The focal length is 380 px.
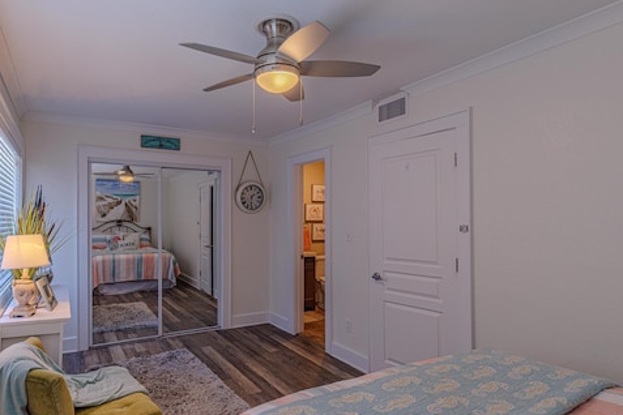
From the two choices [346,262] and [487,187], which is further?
[346,262]

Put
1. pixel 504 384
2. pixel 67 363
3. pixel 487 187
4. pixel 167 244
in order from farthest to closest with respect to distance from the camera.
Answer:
pixel 167 244 → pixel 67 363 → pixel 487 187 → pixel 504 384

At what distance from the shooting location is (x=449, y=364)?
1832 mm

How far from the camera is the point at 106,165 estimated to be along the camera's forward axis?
4.01m

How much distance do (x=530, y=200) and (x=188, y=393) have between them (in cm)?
275

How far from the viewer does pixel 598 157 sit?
2.19 metres

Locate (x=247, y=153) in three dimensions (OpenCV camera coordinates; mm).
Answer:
(-837, -691, 4857)

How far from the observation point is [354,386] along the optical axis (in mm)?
1562

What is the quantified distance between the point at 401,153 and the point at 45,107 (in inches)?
129

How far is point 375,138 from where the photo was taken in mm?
3482

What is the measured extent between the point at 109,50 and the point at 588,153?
111 inches

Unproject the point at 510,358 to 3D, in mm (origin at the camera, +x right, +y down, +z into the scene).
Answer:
(948, 733, 1938)

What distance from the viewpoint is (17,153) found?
3162 millimetres

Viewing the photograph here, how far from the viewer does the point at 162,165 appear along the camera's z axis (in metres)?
4.25

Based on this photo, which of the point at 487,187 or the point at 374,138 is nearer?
the point at 487,187

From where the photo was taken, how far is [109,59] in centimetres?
244

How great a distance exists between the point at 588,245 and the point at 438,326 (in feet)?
3.72

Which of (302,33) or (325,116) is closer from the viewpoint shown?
(302,33)

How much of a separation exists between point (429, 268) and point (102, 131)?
11.5ft

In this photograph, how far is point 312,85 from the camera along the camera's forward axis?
3066mm

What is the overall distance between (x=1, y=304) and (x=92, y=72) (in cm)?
177

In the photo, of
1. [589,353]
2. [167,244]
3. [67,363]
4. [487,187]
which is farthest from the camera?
[167,244]

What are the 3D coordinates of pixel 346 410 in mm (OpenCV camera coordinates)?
(120, 723, 1356)
